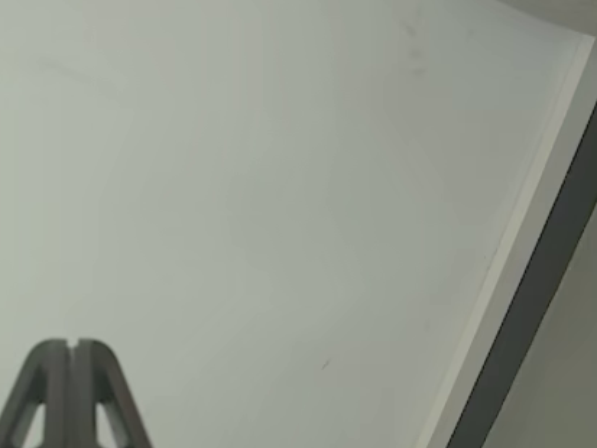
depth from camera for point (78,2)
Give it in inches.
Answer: Point (78,2) is at a depth of 19.9 in.
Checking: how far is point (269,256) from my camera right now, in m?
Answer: Point (269,256) is at a depth of 0.638 m.
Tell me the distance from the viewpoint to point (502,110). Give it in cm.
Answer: Point (502,110) is at a depth of 65.9 cm.
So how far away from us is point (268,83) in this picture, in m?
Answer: The estimated depth of point (268,83) from the camera is 0.580 m.
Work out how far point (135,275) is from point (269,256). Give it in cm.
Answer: As the crow flies, point (135,275) to point (269,256) is 11.9 cm.
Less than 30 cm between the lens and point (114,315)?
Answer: No.
